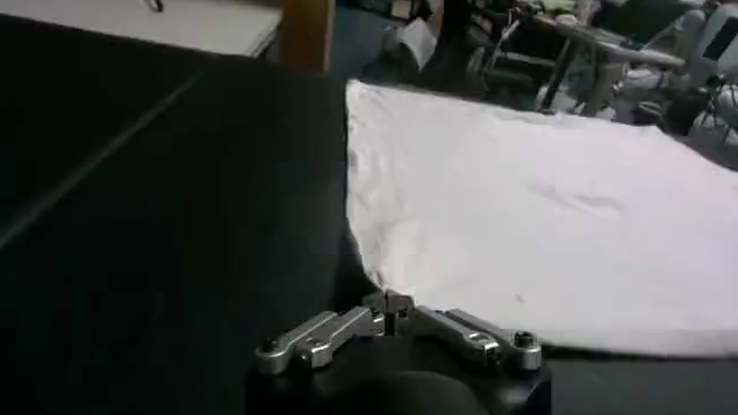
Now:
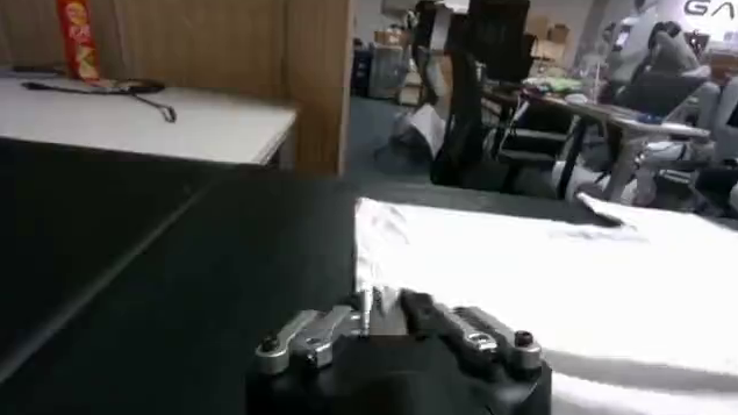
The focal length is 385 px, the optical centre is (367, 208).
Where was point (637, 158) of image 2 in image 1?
[615, 85]
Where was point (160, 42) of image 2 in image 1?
out of view
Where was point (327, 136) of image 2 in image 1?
[312, 39]
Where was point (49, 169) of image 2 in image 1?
[52, 44]
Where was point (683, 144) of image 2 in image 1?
[662, 74]
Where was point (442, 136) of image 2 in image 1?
[430, 53]
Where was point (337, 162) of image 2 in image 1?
[322, 66]
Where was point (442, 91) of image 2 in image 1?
[435, 5]
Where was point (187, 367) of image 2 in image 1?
[203, 189]
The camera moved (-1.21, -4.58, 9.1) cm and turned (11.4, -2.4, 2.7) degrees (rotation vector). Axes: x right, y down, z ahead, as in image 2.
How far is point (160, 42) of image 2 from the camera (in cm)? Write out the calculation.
Same point in image 1: out of view, so can't triangulate
Depth ≈ 123.7 cm
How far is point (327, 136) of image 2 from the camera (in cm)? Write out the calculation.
Same point in image 1: (312, 39)
Lens distortion: small
Without the rotation = (312, 39) rotated by (-11.4, 2.4, -2.7) degrees = (326, 127)
Shift in y = 127 − 136 = -9 px, too small to triangulate
Depth ≈ 108.1 cm
